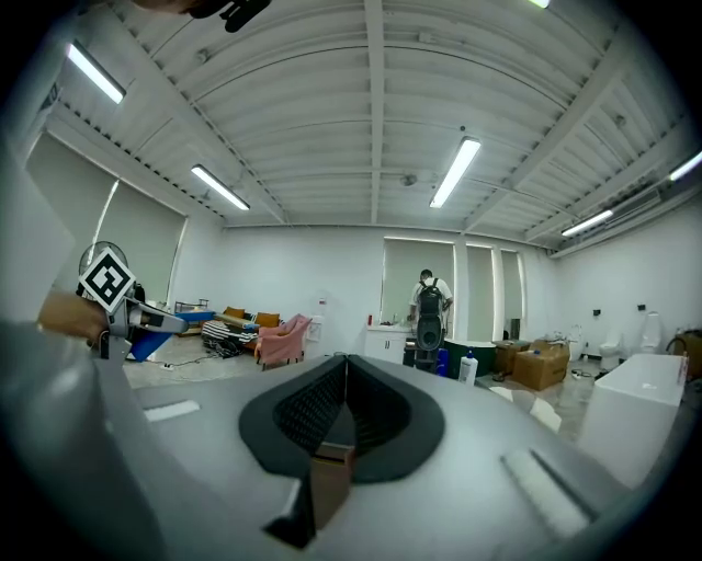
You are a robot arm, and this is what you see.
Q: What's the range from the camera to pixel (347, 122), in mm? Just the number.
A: 1176
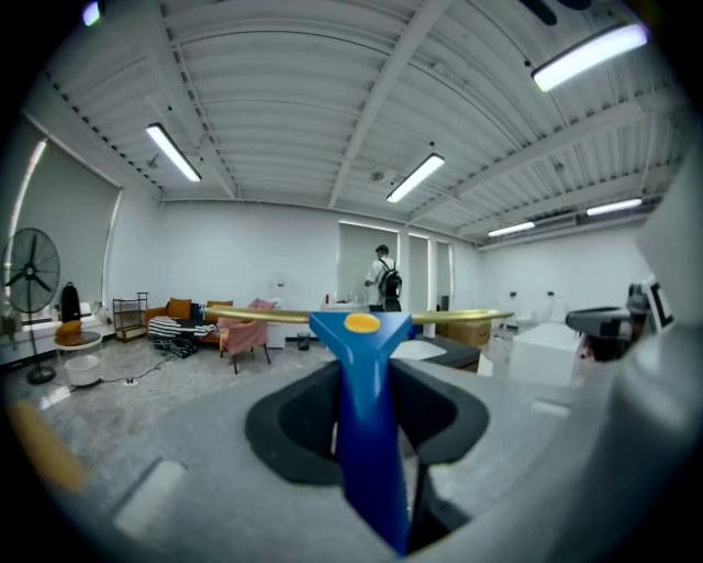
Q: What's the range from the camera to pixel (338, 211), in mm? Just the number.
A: 3036
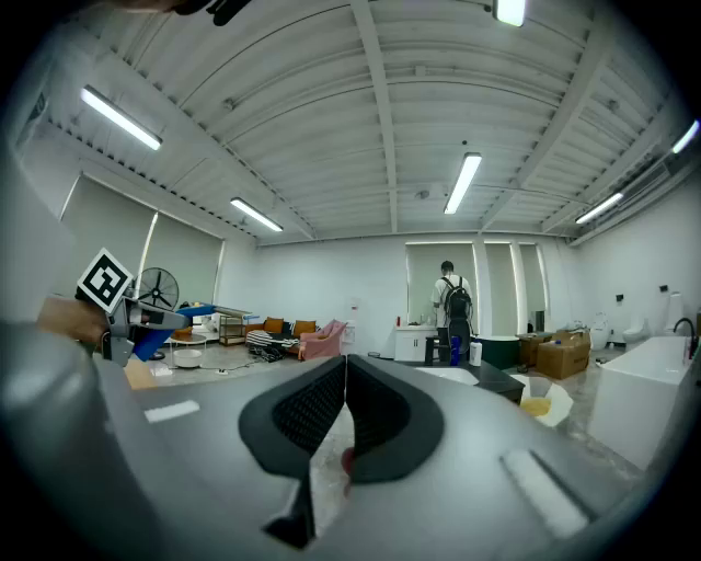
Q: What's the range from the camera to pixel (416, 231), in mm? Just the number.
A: 2872
